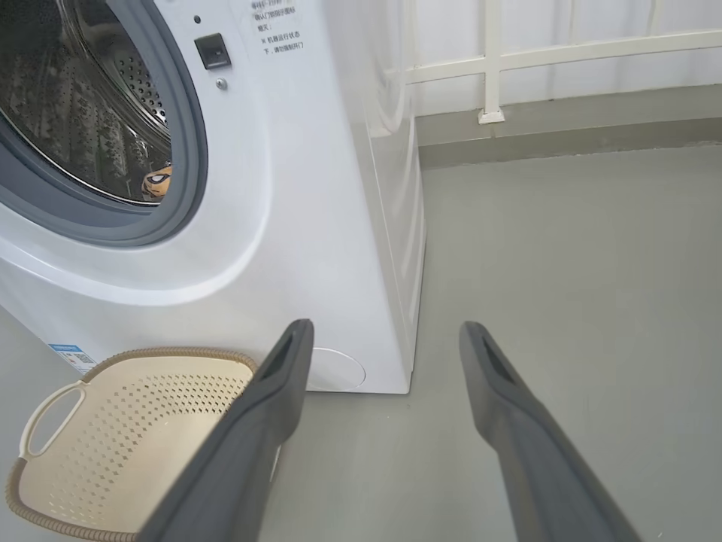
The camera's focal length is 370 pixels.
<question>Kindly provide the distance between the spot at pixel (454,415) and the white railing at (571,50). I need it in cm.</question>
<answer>88.8</answer>
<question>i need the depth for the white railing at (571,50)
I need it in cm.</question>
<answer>84.4</answer>
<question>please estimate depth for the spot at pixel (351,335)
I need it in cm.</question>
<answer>42.7</answer>
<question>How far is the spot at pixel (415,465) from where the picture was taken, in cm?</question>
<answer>44.2</answer>
